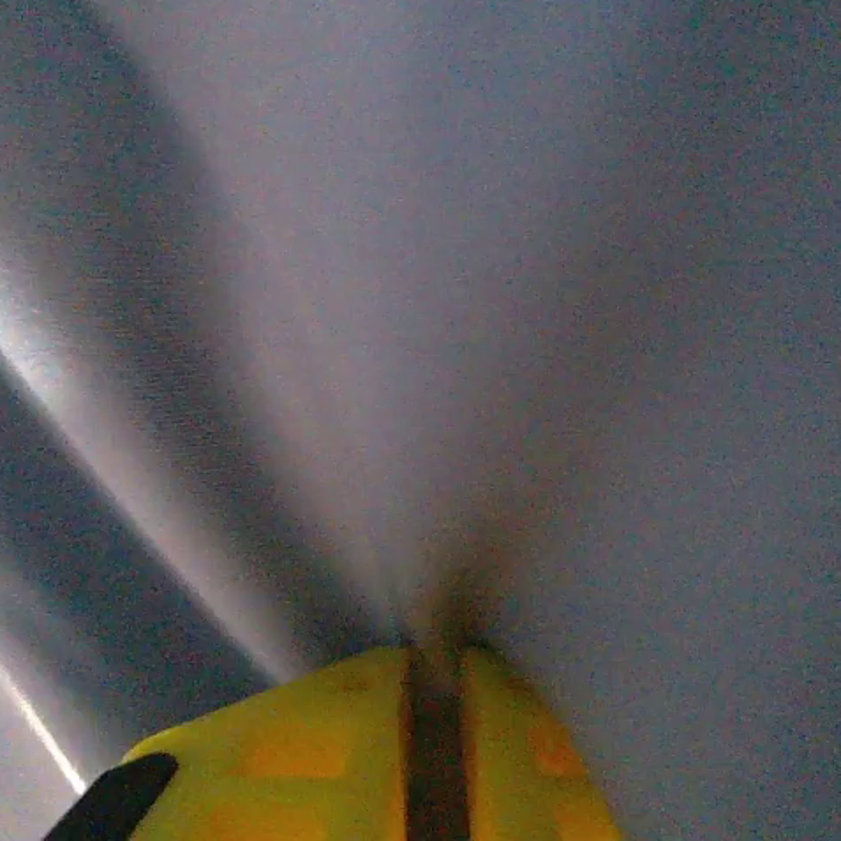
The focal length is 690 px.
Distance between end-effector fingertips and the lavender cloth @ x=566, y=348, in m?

~0.049 m

